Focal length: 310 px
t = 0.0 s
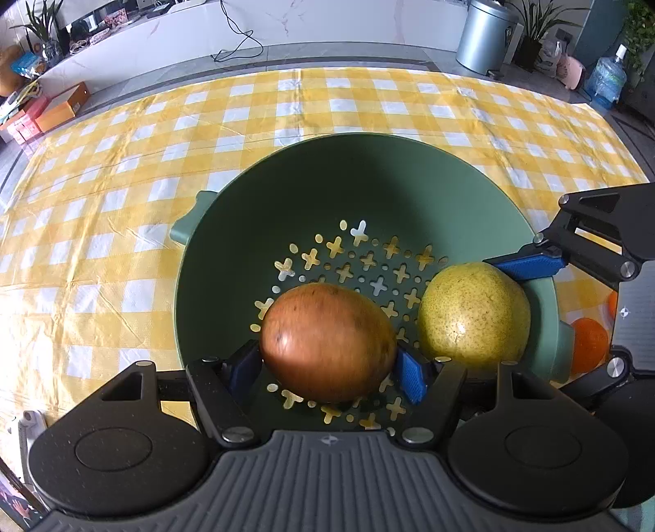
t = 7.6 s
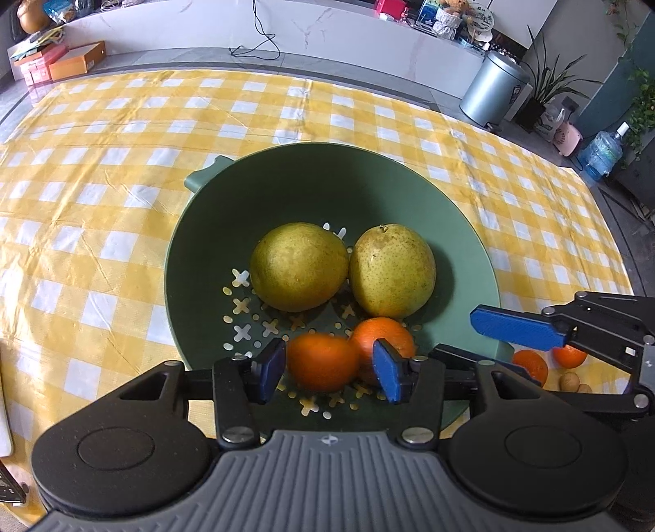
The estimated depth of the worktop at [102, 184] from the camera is 0.24 metres.
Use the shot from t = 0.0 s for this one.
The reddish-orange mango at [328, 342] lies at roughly 0.12 metres from the camera.
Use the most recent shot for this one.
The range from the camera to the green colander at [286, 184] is 0.21 metres.
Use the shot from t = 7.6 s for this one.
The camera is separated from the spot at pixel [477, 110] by 1.30 metres.
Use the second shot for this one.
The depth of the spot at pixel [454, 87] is 1.39 metres.
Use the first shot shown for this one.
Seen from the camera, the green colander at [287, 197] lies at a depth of 0.19 metres.
